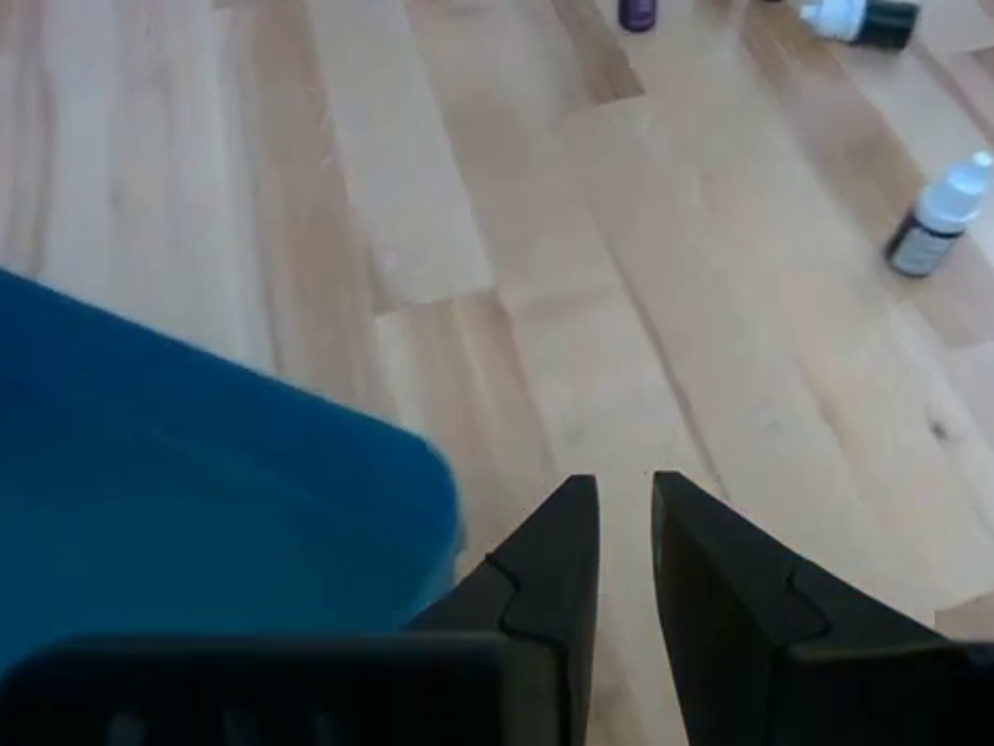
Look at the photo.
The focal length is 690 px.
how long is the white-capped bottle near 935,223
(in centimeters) 4.7 centimeters
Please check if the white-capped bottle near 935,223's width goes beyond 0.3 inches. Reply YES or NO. YES
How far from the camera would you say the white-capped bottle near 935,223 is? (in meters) 0.228 meters
